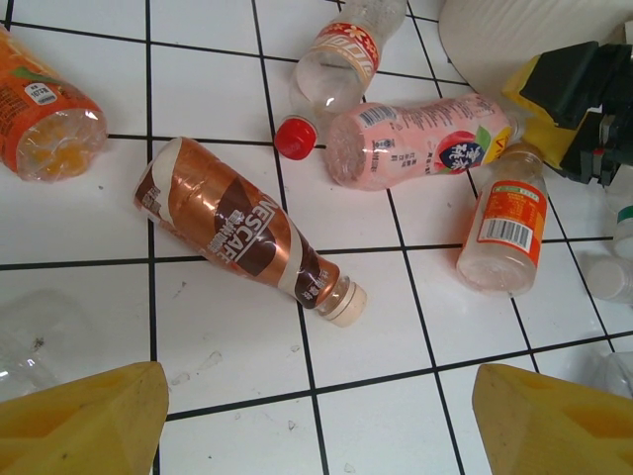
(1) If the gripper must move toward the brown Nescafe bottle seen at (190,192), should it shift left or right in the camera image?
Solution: Left
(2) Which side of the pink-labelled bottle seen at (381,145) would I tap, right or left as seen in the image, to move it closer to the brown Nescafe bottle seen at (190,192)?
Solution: Right
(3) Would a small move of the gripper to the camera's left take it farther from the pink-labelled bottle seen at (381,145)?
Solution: Yes
